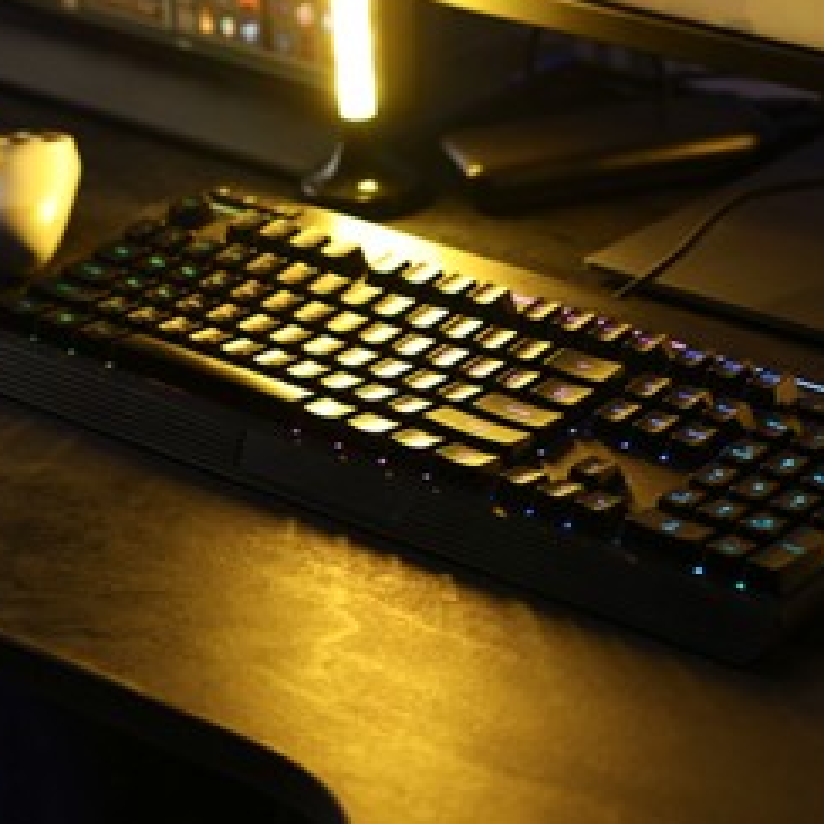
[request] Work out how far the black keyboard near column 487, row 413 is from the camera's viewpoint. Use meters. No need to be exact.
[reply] 1.7 m
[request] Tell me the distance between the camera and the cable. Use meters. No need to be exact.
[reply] 1.9 m
